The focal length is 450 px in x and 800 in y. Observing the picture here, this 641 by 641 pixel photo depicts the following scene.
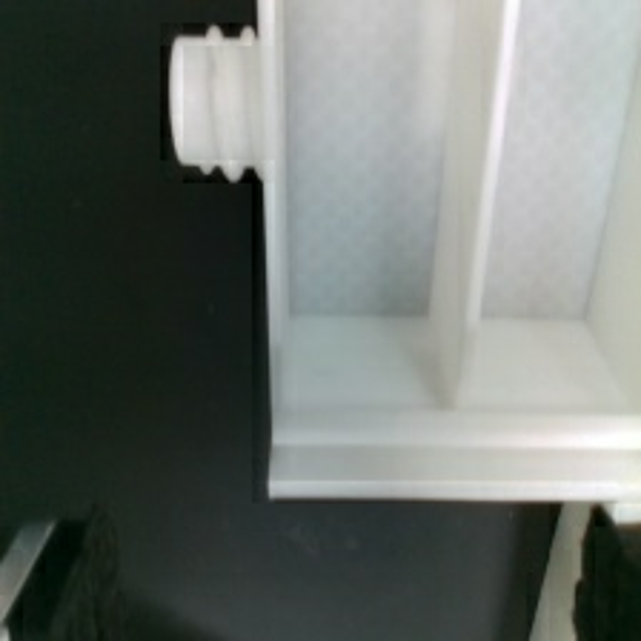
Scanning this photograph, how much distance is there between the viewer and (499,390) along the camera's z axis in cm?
16.3

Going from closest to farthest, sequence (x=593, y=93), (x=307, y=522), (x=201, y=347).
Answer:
(x=593, y=93) → (x=201, y=347) → (x=307, y=522)

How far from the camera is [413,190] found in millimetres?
170

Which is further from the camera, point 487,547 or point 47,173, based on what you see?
point 487,547

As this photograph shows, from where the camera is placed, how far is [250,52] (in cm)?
12.5

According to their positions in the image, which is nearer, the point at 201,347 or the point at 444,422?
the point at 444,422

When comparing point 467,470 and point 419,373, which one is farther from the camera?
point 419,373

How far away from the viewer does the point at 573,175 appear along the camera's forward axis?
17.2cm

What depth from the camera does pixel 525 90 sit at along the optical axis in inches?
6.40

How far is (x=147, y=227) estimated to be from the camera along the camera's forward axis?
176mm

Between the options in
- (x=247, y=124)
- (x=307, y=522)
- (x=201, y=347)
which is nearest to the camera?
(x=247, y=124)

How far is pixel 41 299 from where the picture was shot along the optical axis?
0.185 m

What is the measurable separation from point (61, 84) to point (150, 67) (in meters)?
0.032

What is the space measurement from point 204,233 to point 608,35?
0.496ft

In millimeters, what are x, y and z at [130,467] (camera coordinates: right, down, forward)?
(-91, 40, 212)

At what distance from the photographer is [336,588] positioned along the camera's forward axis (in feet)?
0.789

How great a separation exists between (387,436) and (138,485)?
13.3 centimetres

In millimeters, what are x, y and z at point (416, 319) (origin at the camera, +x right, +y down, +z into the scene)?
(37, 1, 185)

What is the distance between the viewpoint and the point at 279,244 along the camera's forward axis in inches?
5.39

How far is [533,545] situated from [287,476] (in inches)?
6.21

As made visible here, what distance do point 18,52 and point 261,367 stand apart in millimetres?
109

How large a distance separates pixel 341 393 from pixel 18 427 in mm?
152

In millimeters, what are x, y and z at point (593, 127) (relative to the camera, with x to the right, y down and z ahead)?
(99, -39, 167)
